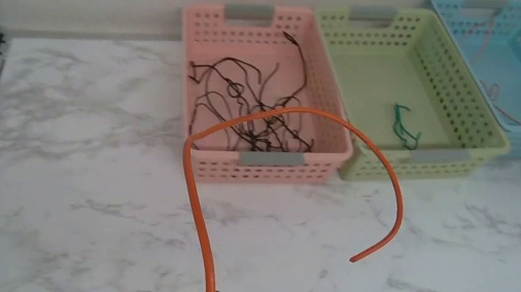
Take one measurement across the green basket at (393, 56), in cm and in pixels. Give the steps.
Actual size ≈ 30.5 cm
Edges: (360, 7), (454, 176)
Size in the image = √((454 - 360)² + (176 - 7)²) = 193 px
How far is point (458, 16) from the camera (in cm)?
69.7
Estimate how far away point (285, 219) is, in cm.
53.7
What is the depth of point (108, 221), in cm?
52.0
